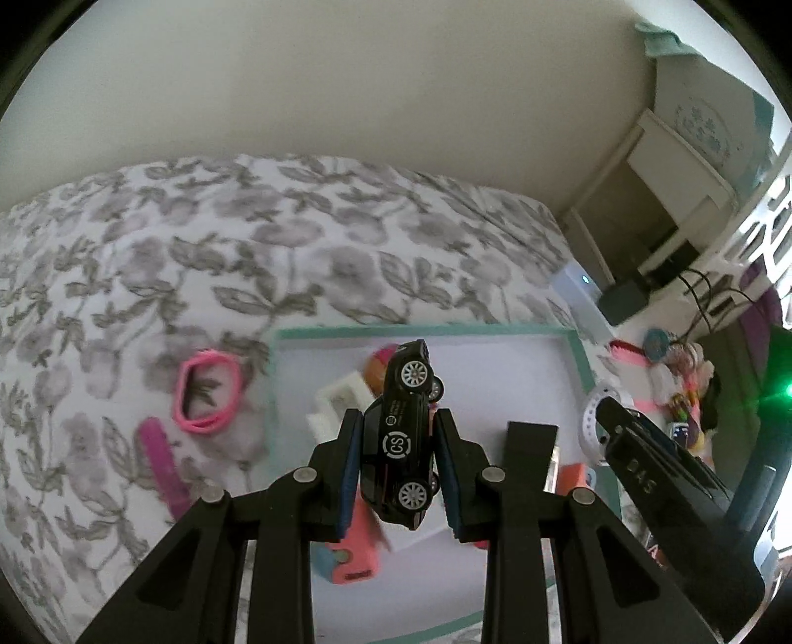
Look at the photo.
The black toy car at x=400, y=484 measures 1.0 inches across.
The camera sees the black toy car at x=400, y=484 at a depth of 3.9 inches.
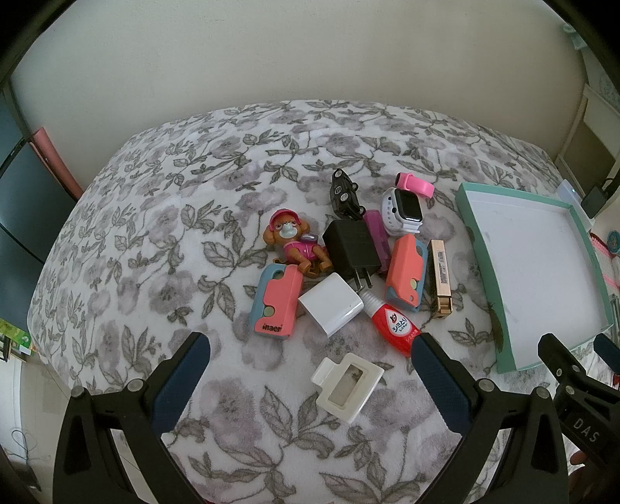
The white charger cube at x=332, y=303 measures 1.7 inches across.
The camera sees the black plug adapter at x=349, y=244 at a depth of 8.6 inches.
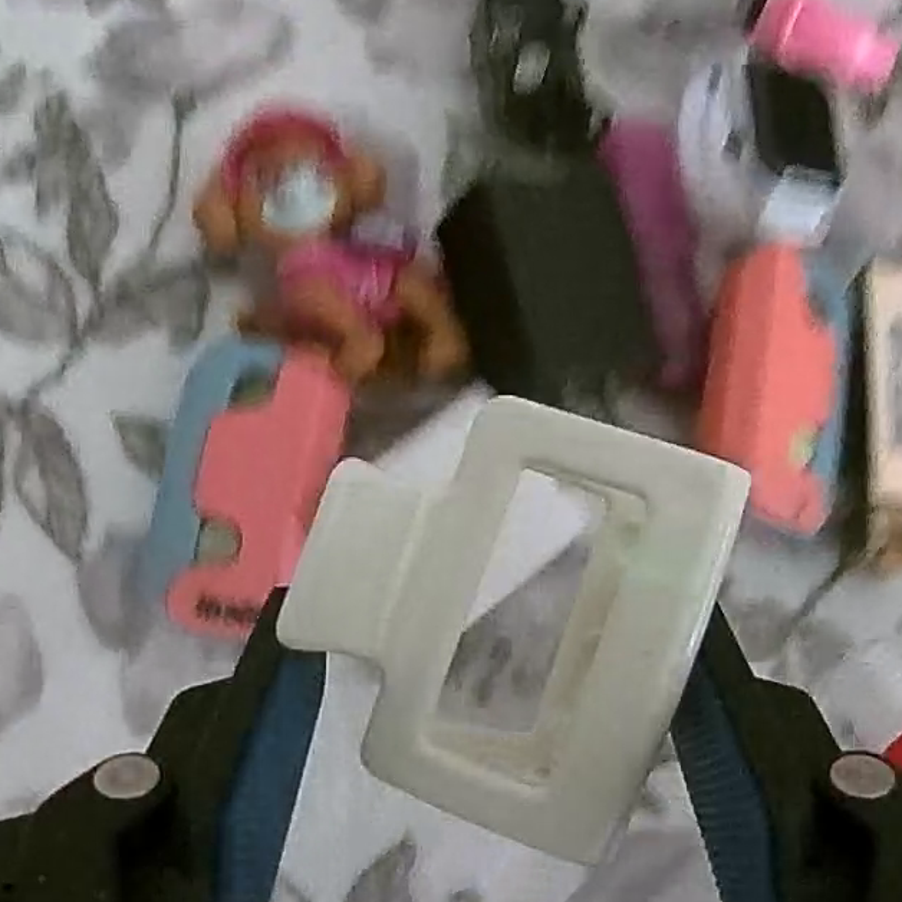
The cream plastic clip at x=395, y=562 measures 1.9 inches across.
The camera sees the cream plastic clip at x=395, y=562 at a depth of 4.1 inches.
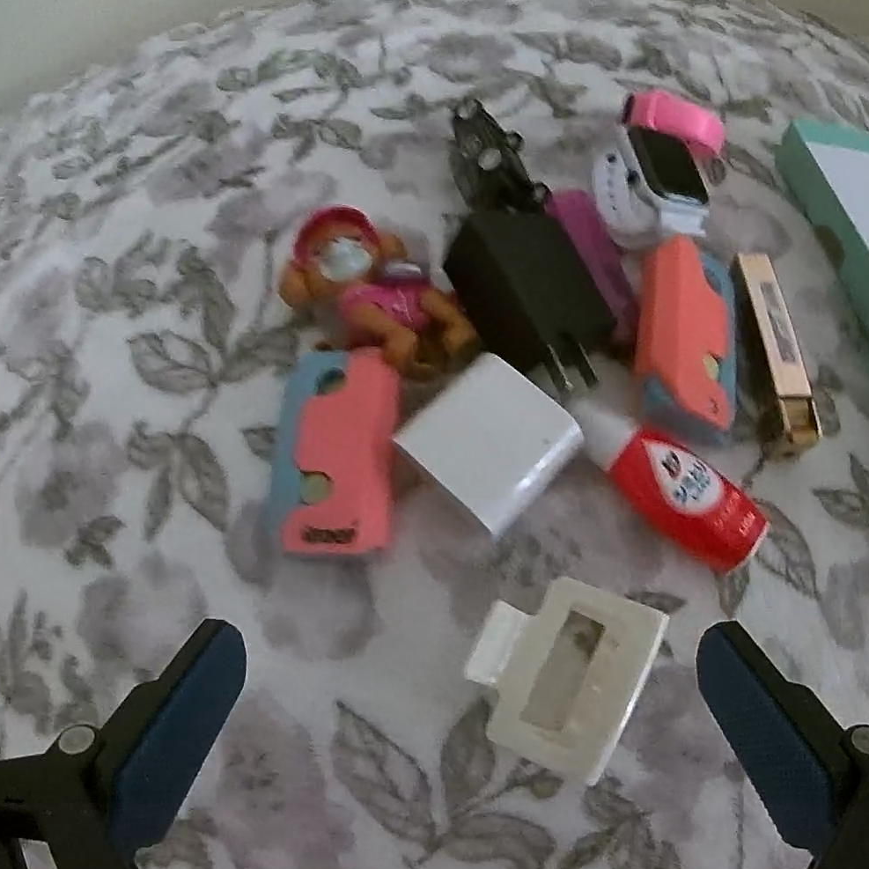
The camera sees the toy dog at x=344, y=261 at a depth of 7.1 inches.
